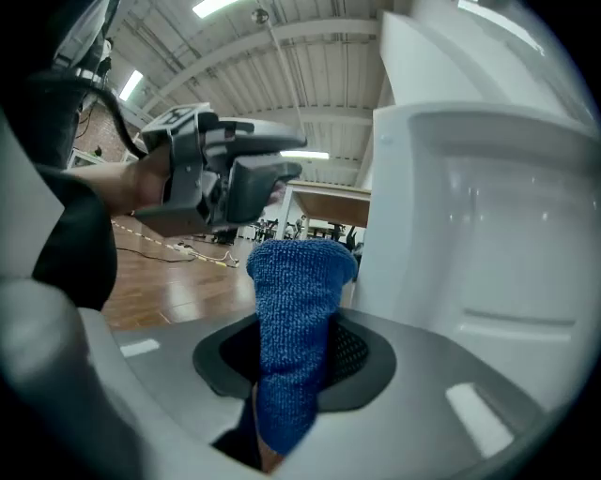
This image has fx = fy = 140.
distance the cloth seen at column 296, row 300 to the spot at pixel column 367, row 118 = 130.4 inches.
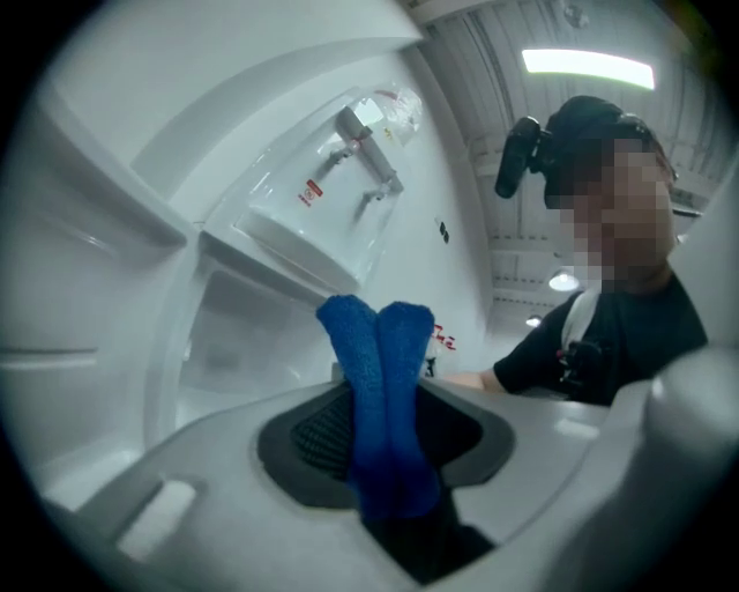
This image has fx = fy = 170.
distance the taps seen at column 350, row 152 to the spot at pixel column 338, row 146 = 2.4 inches.
